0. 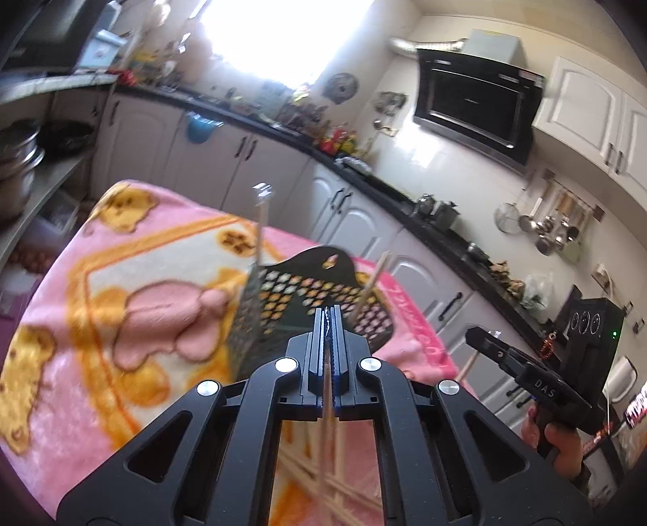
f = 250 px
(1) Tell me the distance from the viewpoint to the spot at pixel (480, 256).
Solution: 1033mm.
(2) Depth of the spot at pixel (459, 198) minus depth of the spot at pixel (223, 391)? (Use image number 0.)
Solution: 1237mm.
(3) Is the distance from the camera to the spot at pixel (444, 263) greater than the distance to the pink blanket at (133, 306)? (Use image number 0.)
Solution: Yes.
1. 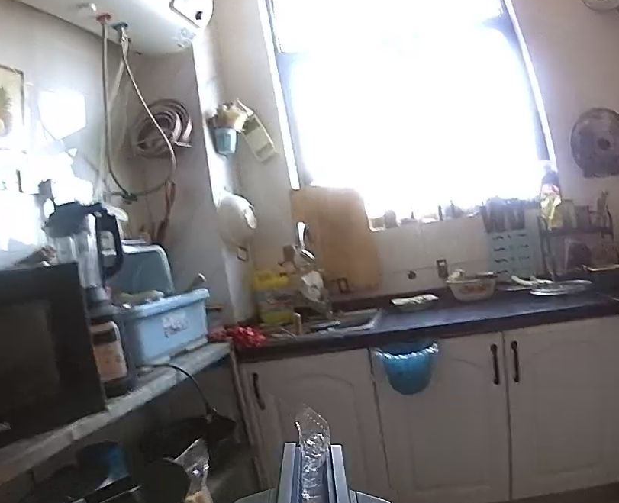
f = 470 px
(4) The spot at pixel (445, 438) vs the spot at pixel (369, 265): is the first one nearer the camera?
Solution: Yes.
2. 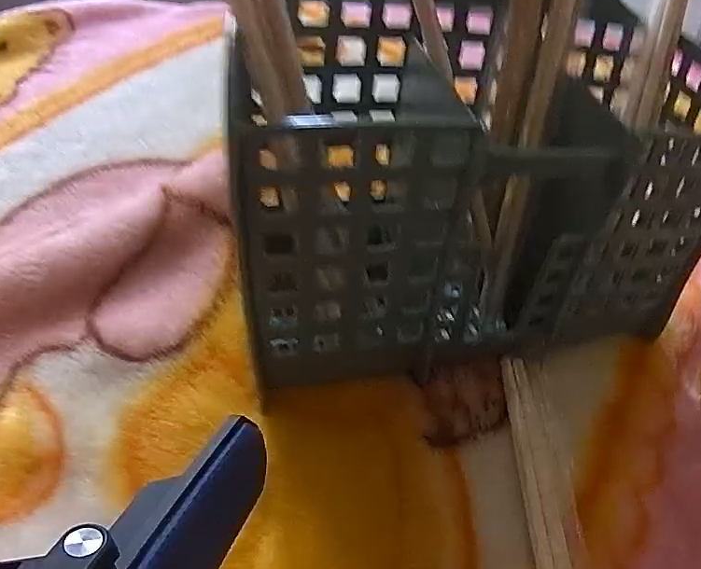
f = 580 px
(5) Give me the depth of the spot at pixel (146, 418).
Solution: 188mm.
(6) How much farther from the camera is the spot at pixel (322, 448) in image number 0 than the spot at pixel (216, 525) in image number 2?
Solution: 122mm.
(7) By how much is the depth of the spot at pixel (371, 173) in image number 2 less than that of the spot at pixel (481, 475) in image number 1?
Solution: 1167mm.
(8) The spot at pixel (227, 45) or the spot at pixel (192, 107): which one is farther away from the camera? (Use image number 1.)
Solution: The spot at pixel (227, 45).
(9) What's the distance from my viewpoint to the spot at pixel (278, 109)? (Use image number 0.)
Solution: 1641mm.
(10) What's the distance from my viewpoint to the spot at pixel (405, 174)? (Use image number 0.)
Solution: 1605mm.
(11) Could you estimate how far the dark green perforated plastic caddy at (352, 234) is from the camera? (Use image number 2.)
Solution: 155mm.
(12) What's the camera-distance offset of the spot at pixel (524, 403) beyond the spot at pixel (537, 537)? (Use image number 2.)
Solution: 36mm.
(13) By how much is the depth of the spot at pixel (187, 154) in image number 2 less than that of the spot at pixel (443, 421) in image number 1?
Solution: 1027mm.
